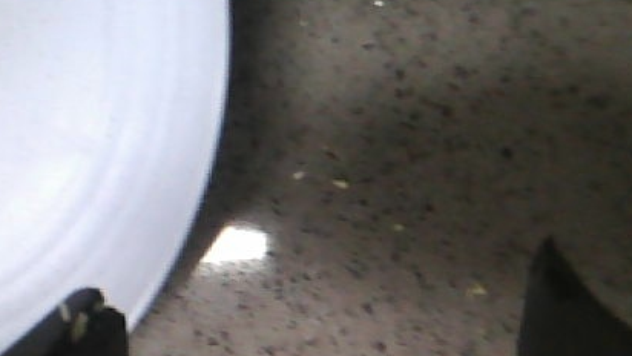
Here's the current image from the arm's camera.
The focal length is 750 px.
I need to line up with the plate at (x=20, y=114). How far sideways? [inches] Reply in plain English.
For the fingers to line up with the plate at (x=20, y=114), the hand should shift 3.1 inches left.
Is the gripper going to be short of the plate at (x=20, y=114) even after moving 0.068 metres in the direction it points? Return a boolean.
true
